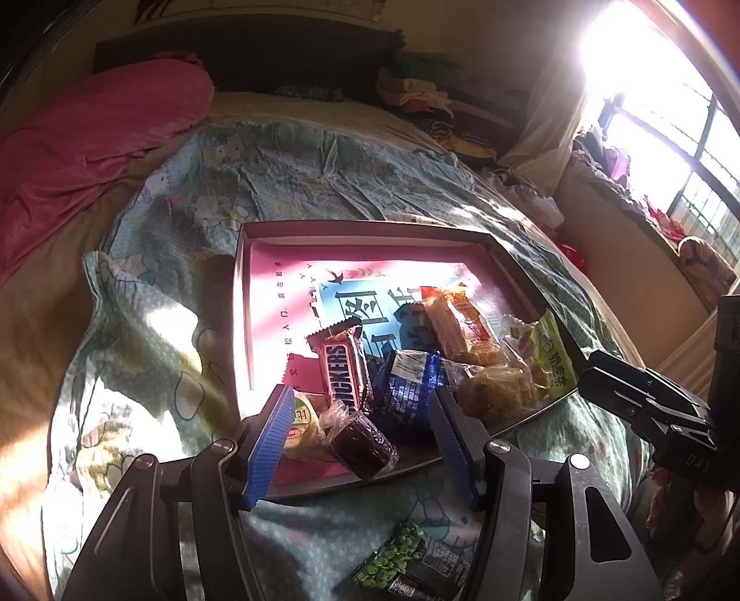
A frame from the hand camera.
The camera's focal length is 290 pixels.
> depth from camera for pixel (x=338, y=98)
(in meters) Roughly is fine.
About 1.29 m
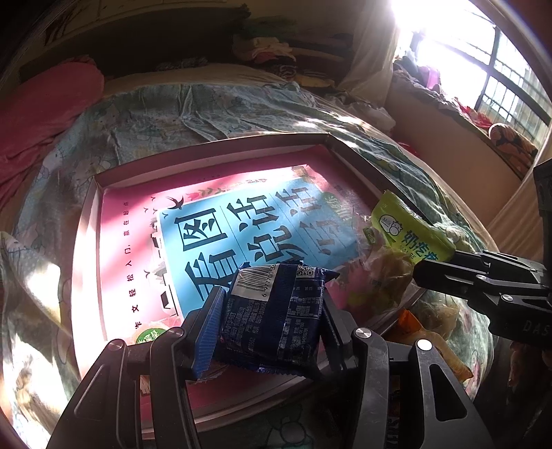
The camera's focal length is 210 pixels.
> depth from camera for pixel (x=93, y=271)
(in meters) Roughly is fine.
About 0.12 m
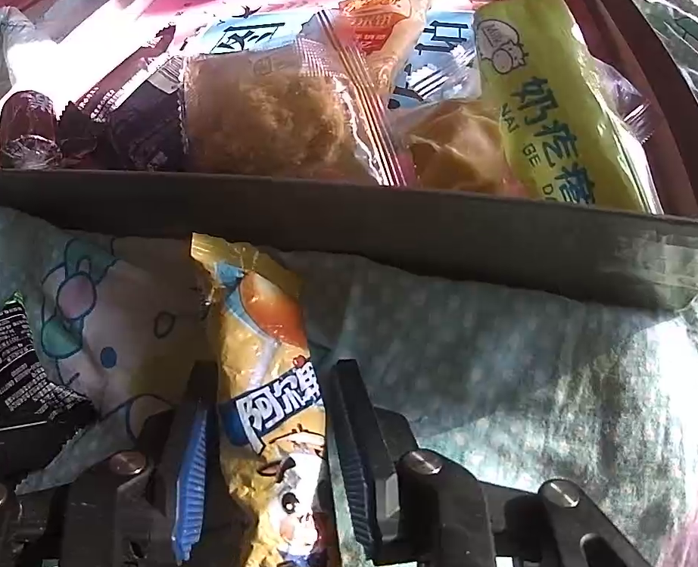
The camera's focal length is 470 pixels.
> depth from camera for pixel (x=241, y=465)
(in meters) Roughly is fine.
About 0.09 m
